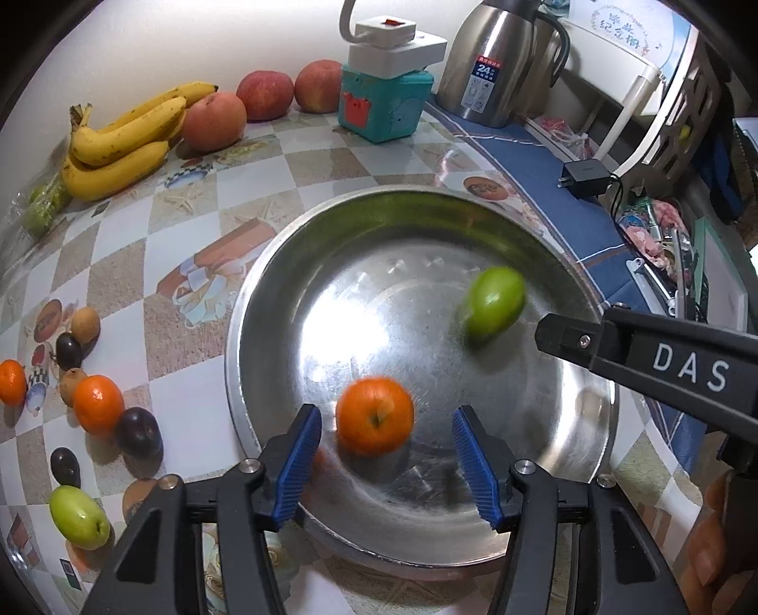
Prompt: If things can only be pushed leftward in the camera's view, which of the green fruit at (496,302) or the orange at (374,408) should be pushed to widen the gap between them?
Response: The orange

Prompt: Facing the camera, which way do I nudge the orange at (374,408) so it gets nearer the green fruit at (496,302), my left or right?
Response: Left

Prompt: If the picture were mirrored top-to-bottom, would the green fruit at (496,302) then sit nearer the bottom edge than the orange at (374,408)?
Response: Yes

